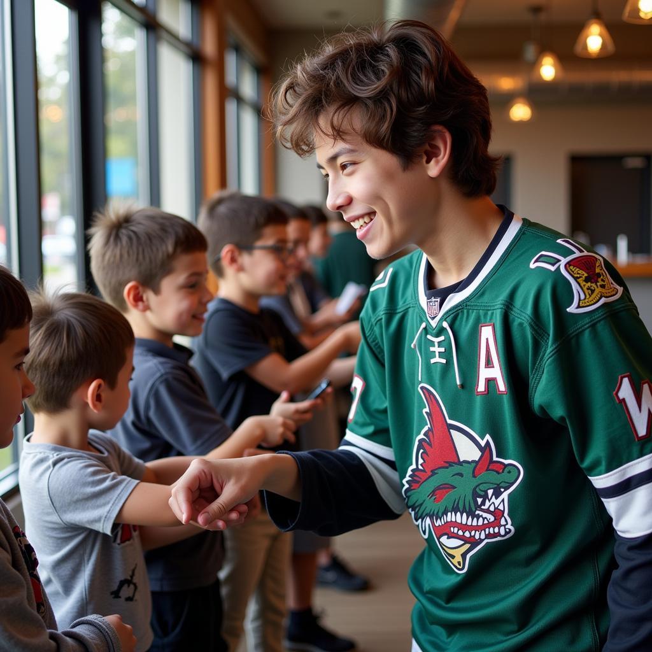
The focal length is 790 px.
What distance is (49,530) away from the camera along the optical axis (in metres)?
1.31

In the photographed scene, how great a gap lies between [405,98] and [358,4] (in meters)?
7.57

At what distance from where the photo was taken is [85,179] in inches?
113

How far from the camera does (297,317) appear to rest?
372 centimetres

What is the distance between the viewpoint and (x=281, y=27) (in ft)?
29.8

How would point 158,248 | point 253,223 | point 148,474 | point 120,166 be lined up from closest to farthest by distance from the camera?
point 148,474 → point 158,248 → point 253,223 → point 120,166

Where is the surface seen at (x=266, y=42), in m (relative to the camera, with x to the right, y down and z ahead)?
(-0.67, -3.18, 8.90)

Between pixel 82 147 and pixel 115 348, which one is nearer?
pixel 115 348

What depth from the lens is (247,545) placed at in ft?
6.99

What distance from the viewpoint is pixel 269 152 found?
8820 millimetres

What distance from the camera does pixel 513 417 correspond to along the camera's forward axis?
100 cm

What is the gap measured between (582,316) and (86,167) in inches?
92.2

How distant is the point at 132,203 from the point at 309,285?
266cm

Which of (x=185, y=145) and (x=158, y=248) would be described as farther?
(x=185, y=145)

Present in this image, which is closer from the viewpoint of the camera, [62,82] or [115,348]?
[115,348]

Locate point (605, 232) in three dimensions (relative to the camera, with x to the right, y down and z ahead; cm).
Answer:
(344, -115, 976)

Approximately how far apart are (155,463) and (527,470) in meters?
0.81

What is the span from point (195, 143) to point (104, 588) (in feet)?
14.0

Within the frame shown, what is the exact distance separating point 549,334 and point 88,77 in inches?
95.9

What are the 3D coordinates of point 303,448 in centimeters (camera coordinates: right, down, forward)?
(-7, 40, 261)

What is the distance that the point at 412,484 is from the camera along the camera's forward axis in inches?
46.2

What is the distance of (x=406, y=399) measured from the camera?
1193 millimetres

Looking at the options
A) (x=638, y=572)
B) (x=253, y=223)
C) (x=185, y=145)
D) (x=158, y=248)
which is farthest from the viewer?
(x=185, y=145)
